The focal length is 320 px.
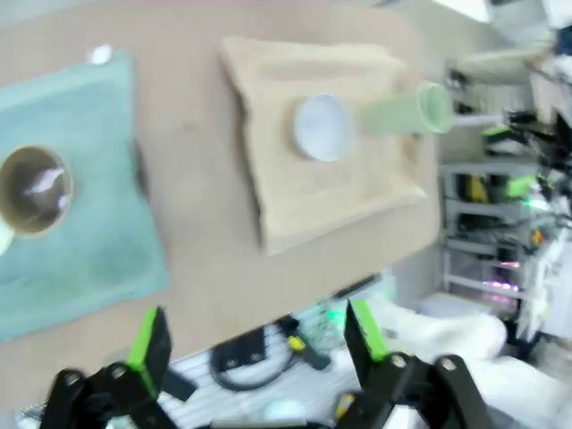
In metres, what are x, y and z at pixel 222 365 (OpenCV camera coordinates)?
(-0.130, 0.327, 0.682)

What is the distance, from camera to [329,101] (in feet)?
1.71

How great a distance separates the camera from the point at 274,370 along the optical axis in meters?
0.77

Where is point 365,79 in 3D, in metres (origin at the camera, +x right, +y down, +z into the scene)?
(0.176, -0.292, 0.609)

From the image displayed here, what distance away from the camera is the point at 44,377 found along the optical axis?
38.2 centimetres

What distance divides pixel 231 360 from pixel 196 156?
0.47 m

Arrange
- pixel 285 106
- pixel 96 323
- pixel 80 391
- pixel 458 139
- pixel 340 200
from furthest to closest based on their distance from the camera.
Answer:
pixel 458 139
pixel 340 200
pixel 285 106
pixel 96 323
pixel 80 391

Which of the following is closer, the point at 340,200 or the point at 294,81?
the point at 294,81

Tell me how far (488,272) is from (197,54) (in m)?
3.22

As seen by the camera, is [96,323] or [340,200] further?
[340,200]

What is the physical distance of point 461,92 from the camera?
229.9 centimetres

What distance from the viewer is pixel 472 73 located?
2172 mm

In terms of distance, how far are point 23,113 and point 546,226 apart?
8.194 feet

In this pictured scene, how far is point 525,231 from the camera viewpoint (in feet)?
5.26

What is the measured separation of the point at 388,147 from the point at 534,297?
1835 mm

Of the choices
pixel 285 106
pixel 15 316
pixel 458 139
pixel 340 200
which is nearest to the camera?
pixel 15 316

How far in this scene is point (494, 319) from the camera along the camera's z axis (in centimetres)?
62.7

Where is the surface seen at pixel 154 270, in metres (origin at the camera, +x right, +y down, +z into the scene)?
(-0.183, 0.072, 0.448)

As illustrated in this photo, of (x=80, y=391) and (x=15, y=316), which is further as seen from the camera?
(x=15, y=316)

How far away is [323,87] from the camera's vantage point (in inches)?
22.31

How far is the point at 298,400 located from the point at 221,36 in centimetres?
89.6

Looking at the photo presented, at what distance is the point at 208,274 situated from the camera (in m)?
0.51

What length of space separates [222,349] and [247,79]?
1.818ft
